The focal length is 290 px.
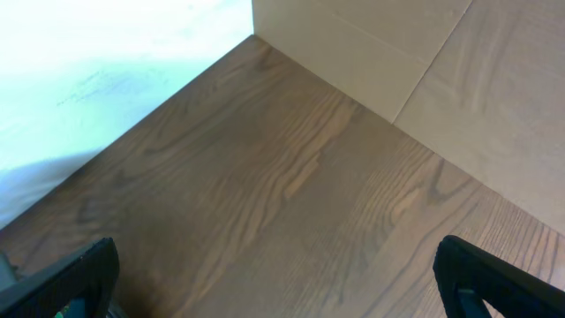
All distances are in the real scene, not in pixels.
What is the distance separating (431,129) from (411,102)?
0.224ft

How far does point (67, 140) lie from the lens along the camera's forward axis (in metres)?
0.512

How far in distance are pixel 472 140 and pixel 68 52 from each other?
66.6cm

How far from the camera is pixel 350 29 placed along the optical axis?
1.672 ft

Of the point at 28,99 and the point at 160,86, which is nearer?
the point at 28,99

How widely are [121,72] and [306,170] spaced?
38.7 centimetres

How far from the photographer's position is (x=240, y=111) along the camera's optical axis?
631 millimetres

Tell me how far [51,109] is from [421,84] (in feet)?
2.003

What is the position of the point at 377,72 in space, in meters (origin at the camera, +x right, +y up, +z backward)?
(0.183, 0.159, -0.536)

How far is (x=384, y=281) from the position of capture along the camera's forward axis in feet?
1.585

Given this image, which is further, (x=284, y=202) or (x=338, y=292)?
(x=284, y=202)

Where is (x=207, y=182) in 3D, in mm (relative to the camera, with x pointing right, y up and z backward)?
(-140, -48, -559)

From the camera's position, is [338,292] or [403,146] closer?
[338,292]

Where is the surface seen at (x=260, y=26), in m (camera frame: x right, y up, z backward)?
(-0.046, 0.318, -0.688)

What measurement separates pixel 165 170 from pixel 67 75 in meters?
0.225

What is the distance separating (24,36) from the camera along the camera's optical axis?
369 millimetres

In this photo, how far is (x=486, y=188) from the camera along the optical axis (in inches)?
21.79

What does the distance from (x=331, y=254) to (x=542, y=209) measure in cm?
38.1

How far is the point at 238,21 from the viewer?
0.664 metres

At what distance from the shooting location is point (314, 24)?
1.836ft

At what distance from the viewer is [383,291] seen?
1.562ft
